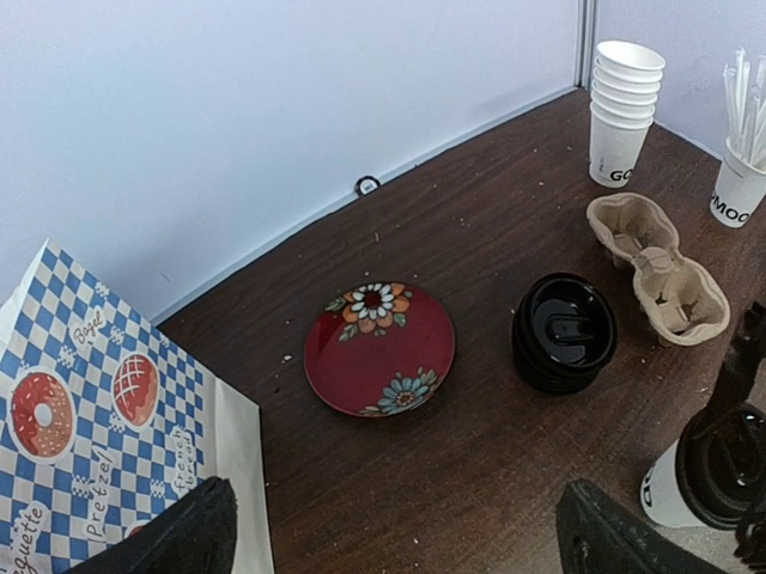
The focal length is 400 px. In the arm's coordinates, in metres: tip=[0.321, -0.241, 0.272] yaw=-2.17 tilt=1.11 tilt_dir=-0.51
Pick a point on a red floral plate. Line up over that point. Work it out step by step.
Red floral plate: pixel (378, 353)
Going straight down, the gripper lands at: (451, 551)
Gap right in the image ≈ -0.064 m
Gap up in the image ≈ 0.196 m
Image right, in the arm's axes = (cos(yaw), sin(yaw)) = (cos(-2.17), sin(-2.17)) = (-0.564, -0.826)
Image up, in the arm's axes = (-sin(yaw), cos(yaw)) = (0.826, -0.564)
Move = gap right × image right + gap up × image up = -0.064 × (-0.564, -0.826) + 0.196 × (0.826, -0.564) = (0.198, -0.058) m
New position = tip + move = (0.321, -0.241) + (0.198, -0.058) = (0.519, -0.299) m
Distance to move = √(0.198² + (-0.058)²) = 0.206 m
Lined up before moving (within 0.02 m)? 0.206 ≥ 0.02, so no
